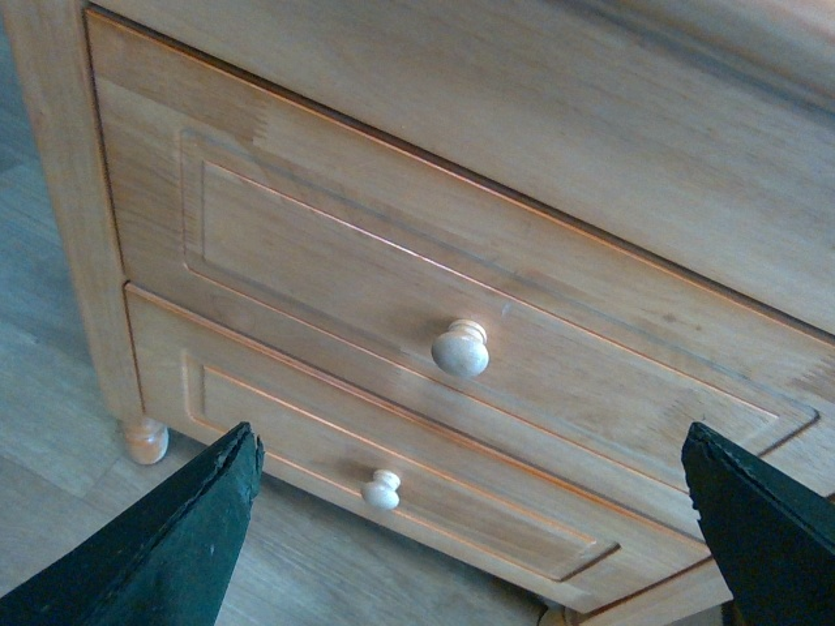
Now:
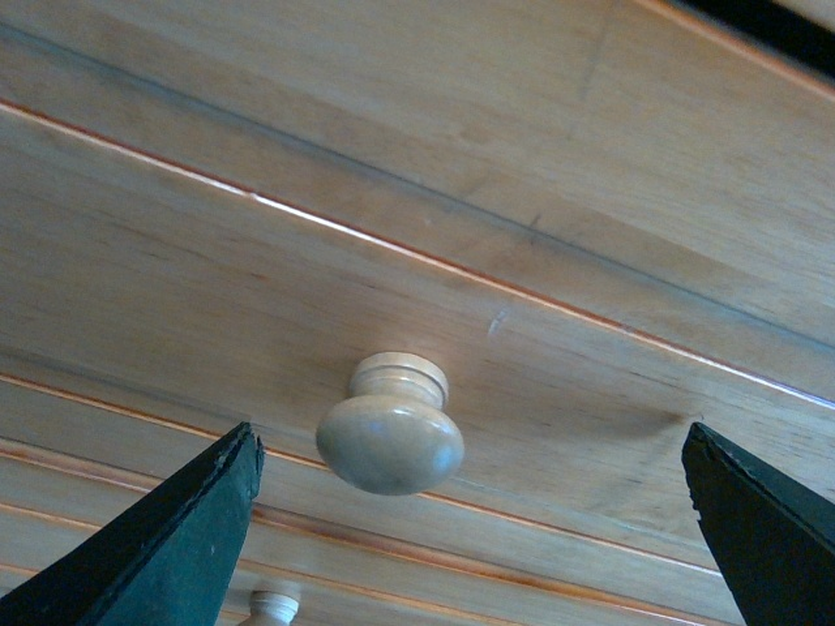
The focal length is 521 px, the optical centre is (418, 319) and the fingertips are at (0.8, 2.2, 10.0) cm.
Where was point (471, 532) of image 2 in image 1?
[499, 429]
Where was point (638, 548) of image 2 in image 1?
[589, 448]
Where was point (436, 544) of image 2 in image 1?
[481, 437]
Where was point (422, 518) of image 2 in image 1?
[473, 416]
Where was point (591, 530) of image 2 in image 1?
[561, 431]
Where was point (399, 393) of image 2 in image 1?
[464, 332]
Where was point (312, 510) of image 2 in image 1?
[419, 407]
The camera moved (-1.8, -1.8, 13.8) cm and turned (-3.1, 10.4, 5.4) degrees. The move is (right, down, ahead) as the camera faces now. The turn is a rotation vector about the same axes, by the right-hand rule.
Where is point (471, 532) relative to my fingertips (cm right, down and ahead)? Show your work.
Same point in image 1: (499, 429)
Lens distortion: small
Without the rotation = (499, 429) rotated by (3.1, -10.4, -5.4) degrees = (412, 395)
Parallax in y = 395 - 532 = -137 px
Pixels from centre = 395 - 319 = 76 px
Depth = (focal length * move down - pixels from centre * move ahead) / parallax = (521 * (-1.8) - 76 * 13.8) / (-137) = (-937.8 - 1048.8) / (-137) = -1986.6 / (-137) = 14.5 cm
Right of the camera = (x - centre x) * depth / focal length = (471 - 418) * 14.5 / 521 = 1.5 cm
Down from the camera = (y - centre y) * depth / focal length = (532 - 319) * 14.5 / 521 = 5.9 cm
From the fingertips = (right, down, depth) - fingertips = (1.5, 5.9, 14.5) - (0.8, 2.2, 10.0) = (0.7, 3.7, 4.5) cm
If I closed now, would that point be between the fingertips? no
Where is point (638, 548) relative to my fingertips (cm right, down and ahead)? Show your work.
Same point in image 1: (589, 448)
Lens distortion: small
Without the rotation = (589, 448) rotated by (3.1, -10.4, -5.4) degrees = (497, 402)
Parallax in y = 402 - 548 = -146 px
Pixels from centre = 402 - 319 = 83 px
Depth = (focal length * move down - pixels from centre * move ahead) / parallax = (521 * (-1.8) - 83 * 13.8) / (-146) = (-937.8 - 1145.4) / (-146) = -2083.2 / (-146) = 14.3 cm
Right of the camera = (x - centre x) * depth / focal length = (638 - 418) * 14.3 / 521 = 6.0 cm
Down from the camera = (y - centre y) * depth / focal length = (548 - 319) * 14.3 / 521 = 6.3 cm
From the fingertips = (right, down, depth) - fingertips = (6.0, 6.3, 14.3) - (0.8, 2.2, 10.0) = (5.2, 4.1, 4.3) cm
If I closed now, would that point be between the fingertips? no
